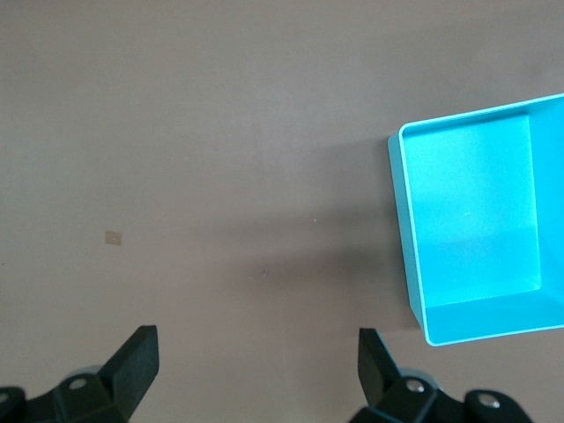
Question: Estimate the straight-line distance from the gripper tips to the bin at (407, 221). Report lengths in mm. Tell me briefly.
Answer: 381 millimetres from the fingertips.

